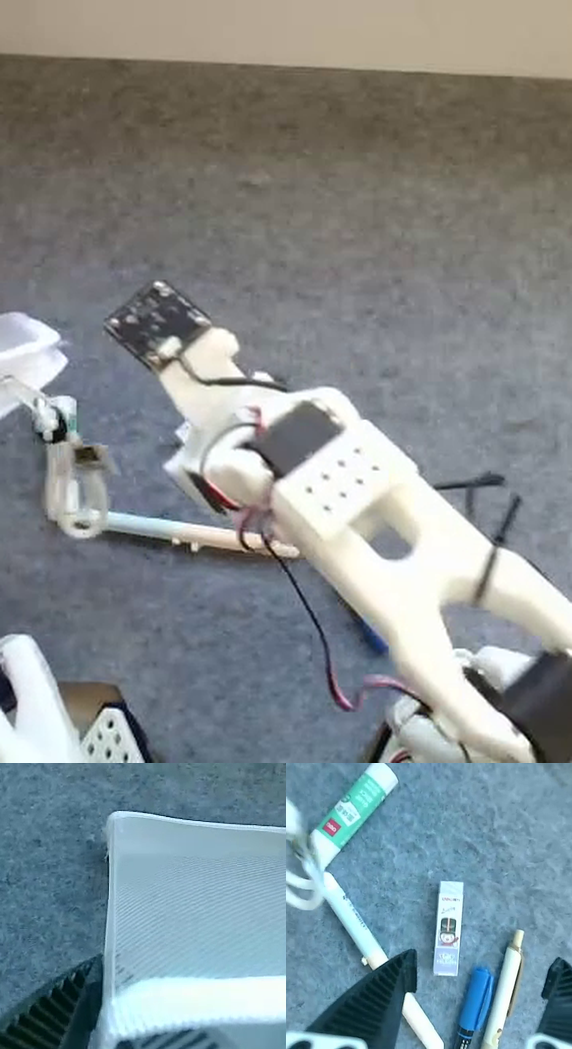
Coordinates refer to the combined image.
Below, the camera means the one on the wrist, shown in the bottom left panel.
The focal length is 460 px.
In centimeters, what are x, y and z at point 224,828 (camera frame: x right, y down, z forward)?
(4.9, -4.6, 27.8)

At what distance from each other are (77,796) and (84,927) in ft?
0.303

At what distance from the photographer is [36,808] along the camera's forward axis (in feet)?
0.997

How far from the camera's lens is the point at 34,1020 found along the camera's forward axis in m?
0.103

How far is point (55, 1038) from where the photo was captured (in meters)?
0.100

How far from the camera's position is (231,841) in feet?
0.886

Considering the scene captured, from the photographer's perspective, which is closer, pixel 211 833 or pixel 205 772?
pixel 211 833

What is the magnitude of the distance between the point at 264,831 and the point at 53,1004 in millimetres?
207

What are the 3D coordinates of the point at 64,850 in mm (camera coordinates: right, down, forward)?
(-50, -36, 293)

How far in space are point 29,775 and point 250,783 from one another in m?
0.148

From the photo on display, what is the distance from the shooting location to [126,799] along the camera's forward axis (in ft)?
0.996

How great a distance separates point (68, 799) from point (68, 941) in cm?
9.8

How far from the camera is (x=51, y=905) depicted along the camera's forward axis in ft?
0.921

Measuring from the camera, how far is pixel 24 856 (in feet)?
0.960

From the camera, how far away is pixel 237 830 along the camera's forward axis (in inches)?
10.89

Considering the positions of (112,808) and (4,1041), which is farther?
(112,808)

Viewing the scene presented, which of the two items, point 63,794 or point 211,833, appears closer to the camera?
point 211,833
